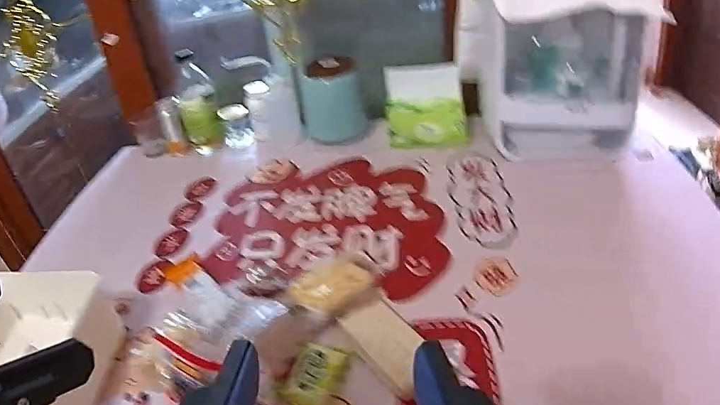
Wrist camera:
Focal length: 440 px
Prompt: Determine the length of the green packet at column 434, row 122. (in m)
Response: 0.127 meters

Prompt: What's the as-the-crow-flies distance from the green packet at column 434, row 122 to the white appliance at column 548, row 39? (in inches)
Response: 9.1 inches

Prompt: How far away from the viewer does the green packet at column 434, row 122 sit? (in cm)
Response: 66.8 centimeters

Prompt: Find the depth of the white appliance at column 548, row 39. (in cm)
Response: 51.4 centimeters

